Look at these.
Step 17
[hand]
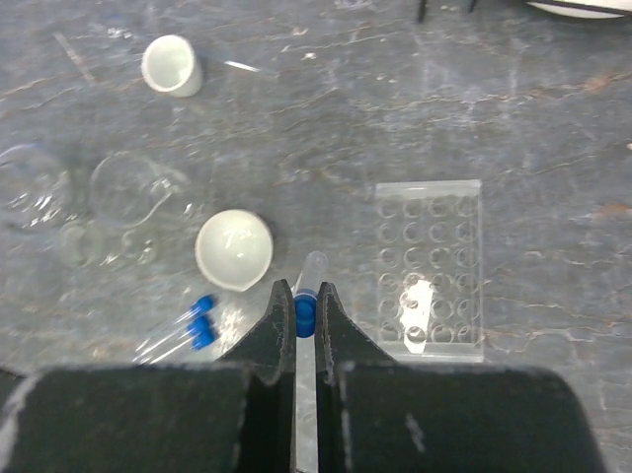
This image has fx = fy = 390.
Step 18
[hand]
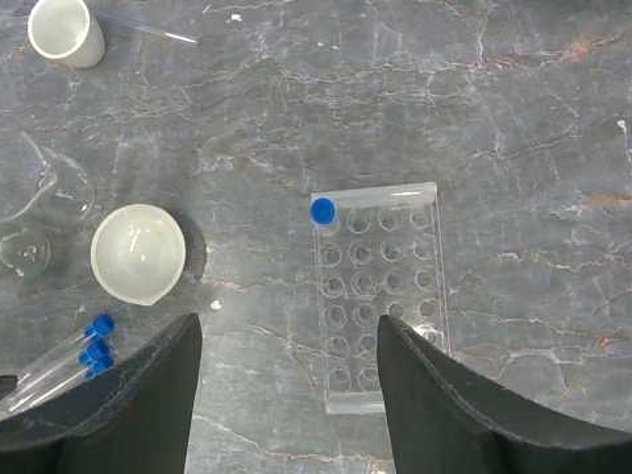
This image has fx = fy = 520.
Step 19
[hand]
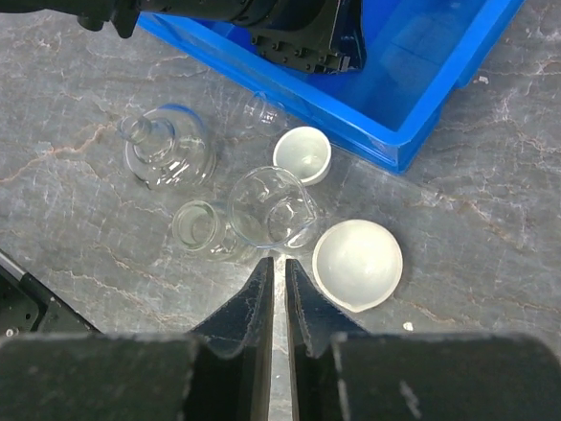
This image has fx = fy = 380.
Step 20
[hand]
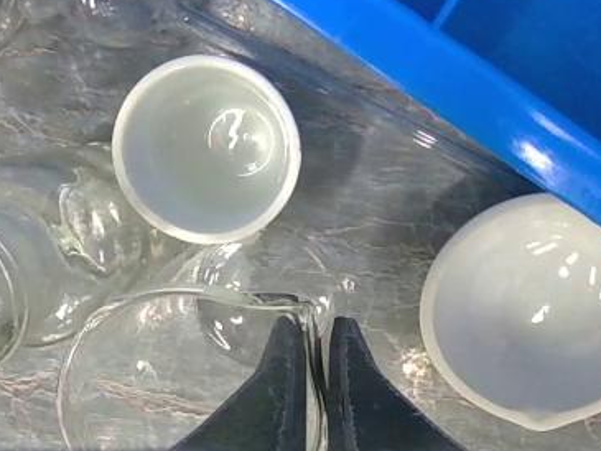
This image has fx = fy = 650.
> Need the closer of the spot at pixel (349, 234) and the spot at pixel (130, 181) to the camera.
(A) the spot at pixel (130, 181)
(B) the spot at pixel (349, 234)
A
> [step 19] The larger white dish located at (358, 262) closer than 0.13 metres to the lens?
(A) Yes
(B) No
B
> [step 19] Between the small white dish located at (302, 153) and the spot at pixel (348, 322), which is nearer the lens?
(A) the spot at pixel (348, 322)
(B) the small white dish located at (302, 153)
A
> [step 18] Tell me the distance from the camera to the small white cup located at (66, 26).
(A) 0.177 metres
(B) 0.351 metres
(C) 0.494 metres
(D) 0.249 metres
B
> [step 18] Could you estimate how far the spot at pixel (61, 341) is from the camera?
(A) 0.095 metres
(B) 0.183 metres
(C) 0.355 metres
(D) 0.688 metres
C
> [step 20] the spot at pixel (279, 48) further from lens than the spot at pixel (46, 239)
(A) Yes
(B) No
A
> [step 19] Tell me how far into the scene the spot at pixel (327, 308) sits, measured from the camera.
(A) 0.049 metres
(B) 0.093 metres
B
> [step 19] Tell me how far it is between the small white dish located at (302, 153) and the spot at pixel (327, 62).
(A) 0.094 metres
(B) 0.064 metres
A
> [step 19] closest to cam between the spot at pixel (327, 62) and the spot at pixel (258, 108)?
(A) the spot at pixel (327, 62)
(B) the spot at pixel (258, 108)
A
